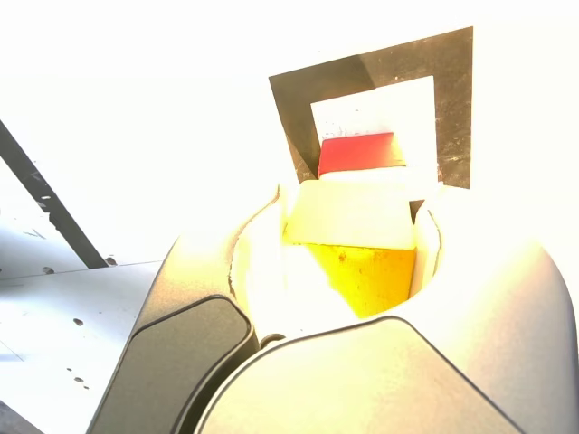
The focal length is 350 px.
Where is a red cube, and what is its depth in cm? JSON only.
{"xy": [359, 152], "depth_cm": 17.3}
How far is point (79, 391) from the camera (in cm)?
42.0
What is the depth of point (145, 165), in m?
0.22
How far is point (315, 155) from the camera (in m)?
0.20
